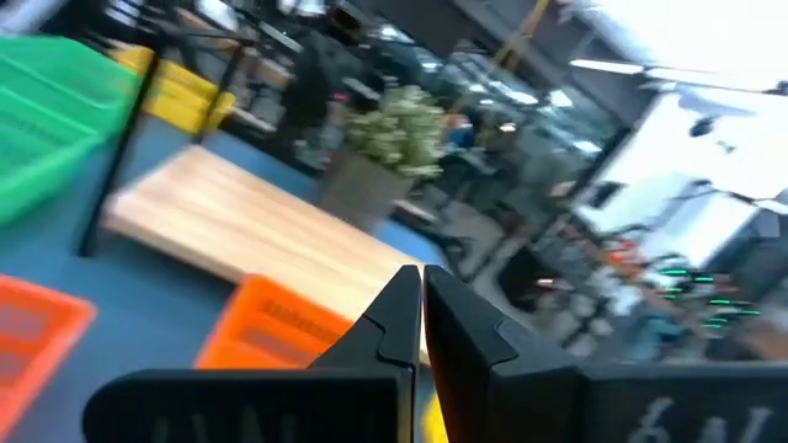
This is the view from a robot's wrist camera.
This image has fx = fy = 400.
### Give the sideways, vertical and forward/back distances from the fingertips to the red-orange basket at (44, 318). [metres]
Left by 0.194 m / down by 0.065 m / forward by 0.081 m.

### What's the approach distance from the fingertips to the green basket at (47, 145) (metres)?
0.231 m.

### I need to line up with the green basket at (47, 145). How far sideways (metres)?
Left by 0.295 m.

